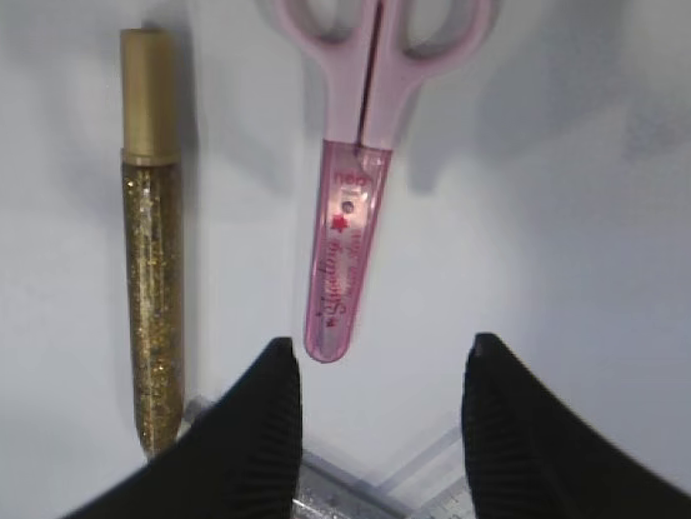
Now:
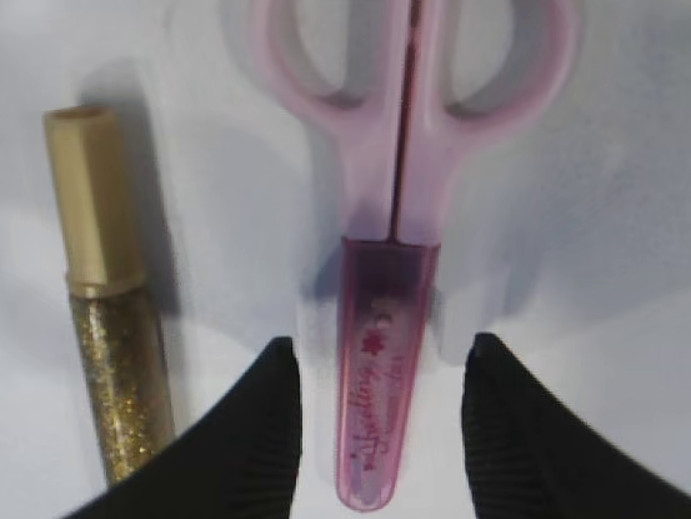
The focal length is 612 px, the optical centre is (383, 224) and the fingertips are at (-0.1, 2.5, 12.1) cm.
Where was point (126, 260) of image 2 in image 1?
[167, 144]
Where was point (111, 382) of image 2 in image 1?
[145, 232]
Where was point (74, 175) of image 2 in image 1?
[138, 73]
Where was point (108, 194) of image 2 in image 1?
[159, 90]
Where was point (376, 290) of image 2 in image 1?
[344, 180]
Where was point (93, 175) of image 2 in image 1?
[151, 74]
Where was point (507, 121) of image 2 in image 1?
[444, 62]
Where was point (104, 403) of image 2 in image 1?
[137, 250]
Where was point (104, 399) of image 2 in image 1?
[137, 247]
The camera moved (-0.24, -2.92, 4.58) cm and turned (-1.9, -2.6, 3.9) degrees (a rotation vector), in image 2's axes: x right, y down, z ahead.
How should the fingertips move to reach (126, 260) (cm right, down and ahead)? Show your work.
In image 1: (167, 144)
Lens distortion: small
With the camera's turn undone = (167, 144) rotated by (1.9, 2.6, -3.9) degrees = (191, 138)
Disparity in y = 138 - 260 = -122 px
Pixels from centre = 138 - 224 = -86 px
Depth = (focal length * move down - pixels from centre * move ahead) / disparity = (612 * (-2.92) - (-86) * 4.58) / (-122) = (-1787.04 - (-393.88)) / (-122) = -1393.16 / (-122) = 11.4 cm
Right of the camera = (x - centre x) * depth / focal length = (126 - 383) * 11.4 / 612 = -4.8 cm
Down from the camera = (y - centre y) * depth / focal length = (260 - 224) * 11.4 / 612 = 0.7 cm
Offset = (right, down, depth) - fingertips = (-4.8, 0.7, 11.4) - (-0.1, 2.5, 12.1) = (-4.7, -1.8, -0.7) cm
Between the fingers? no
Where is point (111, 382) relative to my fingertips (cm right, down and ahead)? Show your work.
In image 1: (145, 232)
Lens distortion: small
With the camera's turn undone = (145, 232) rotated by (1.9, 2.6, -3.9) degrees = (177, 227)
Disparity in y = 227 - 382 = -155 px
Pixels from centre = 227 - 224 = 3 px
Depth = (focal length * move down - pixels from centre * move ahead) / disparity = (612 * (-2.92) - 3 * 4.58) / (-155) = (-1787.04 - 13.74) / (-155) = -1800.78 / (-155) = 11.6 cm
Right of the camera = (x - centre x) * depth / focal length = (111 - 383) * 11.6 / 612 = -5.2 cm
Down from the camera = (y - centre y) * depth / focal length = (382 - 224) * 11.6 / 612 = 3.0 cm
Offset = (right, down, depth) - fingertips = (-5.2, 3.0, 11.6) - (-0.1, 2.5, 12.1) = (-5.1, 0.5, -0.5) cm
Between the fingers? maybe
